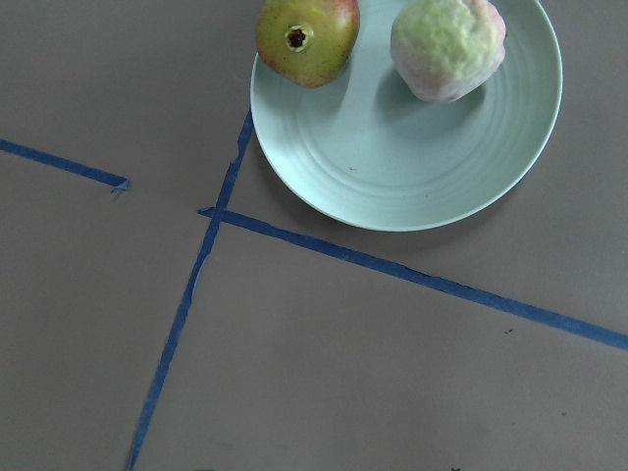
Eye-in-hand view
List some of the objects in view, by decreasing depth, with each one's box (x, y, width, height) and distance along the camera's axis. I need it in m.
- light green plate: [251, 0, 311, 232]; 0.358 m
- green and red pear: [256, 0, 104, 88]; 0.303 m
- pale green pink fruit: [391, 0, 115, 102]; 0.283 m

